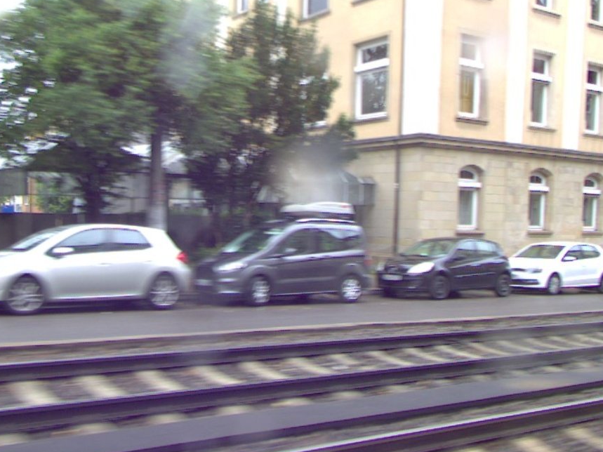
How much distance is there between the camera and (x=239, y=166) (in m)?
19.1

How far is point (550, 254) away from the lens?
809 inches

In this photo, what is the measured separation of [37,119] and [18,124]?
138 centimetres

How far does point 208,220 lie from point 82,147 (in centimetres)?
697

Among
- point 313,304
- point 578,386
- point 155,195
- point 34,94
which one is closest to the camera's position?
point 578,386

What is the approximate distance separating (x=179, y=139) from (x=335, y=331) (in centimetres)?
787

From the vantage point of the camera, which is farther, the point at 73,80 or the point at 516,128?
the point at 516,128

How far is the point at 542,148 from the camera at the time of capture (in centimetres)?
2775

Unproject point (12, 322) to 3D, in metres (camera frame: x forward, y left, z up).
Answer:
(8.88, 3.91, -1.26)

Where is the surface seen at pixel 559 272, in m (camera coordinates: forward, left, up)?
(20.72, -7.09, -1.27)

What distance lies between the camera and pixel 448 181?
972 inches

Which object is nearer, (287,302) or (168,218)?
(287,302)

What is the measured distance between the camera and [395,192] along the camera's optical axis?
24196mm

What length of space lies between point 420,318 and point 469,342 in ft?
4.04

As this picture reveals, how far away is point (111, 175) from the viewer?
667 inches

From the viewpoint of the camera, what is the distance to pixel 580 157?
2966cm

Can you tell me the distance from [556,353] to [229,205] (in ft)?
46.5

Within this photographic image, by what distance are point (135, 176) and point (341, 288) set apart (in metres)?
7.15

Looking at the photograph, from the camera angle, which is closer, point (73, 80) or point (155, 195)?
point (73, 80)

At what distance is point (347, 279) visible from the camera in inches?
604

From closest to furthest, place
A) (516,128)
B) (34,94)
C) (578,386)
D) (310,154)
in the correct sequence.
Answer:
1. (578,386)
2. (34,94)
3. (310,154)
4. (516,128)

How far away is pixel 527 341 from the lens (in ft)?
35.3

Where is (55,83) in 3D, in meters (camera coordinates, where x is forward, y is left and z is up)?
(13.10, 4.82, 2.70)
